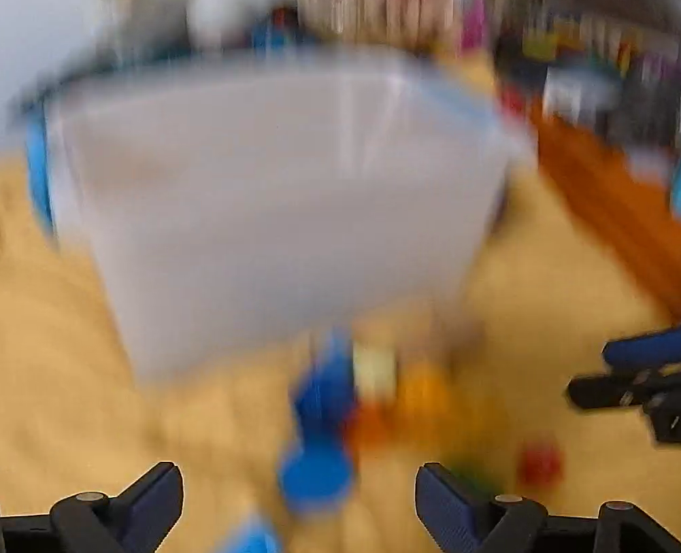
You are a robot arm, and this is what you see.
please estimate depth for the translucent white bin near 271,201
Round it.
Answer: Around 0.20 meters.
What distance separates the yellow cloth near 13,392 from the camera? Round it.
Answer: Around 0.25 meters.
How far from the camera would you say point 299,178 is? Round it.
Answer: Around 0.21 meters.
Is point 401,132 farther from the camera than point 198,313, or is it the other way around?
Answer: Point 401,132.
